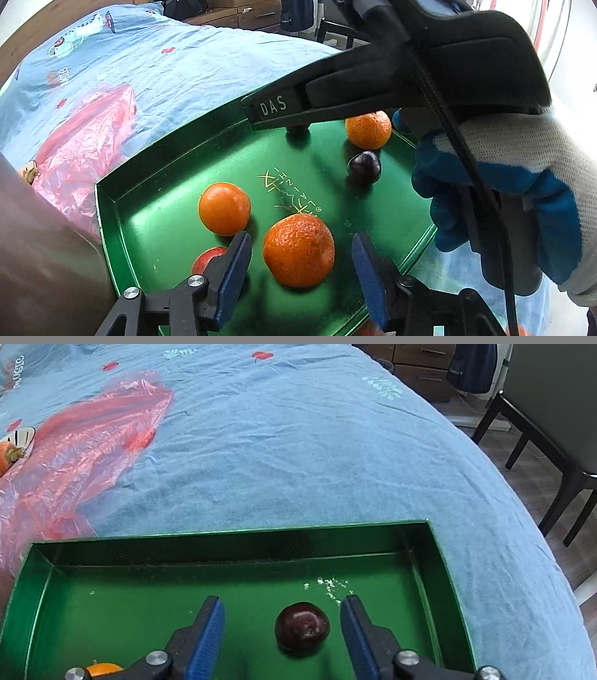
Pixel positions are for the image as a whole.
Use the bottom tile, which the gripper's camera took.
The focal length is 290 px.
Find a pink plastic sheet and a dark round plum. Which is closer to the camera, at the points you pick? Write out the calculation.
Pink plastic sheet: pixel (92, 442), depth ≈ 28.5 cm
Dark round plum: pixel (302, 627), depth ≈ 14.1 cm
Comparison: 14.1 < 28.5
Closer to the camera: dark round plum
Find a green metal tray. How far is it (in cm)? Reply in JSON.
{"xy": [215, 550], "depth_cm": 18.2}
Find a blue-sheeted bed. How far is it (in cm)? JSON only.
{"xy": [243, 408], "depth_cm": 32.1}
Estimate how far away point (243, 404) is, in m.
0.328
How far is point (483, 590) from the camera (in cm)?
16.1
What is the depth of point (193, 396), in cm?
35.5
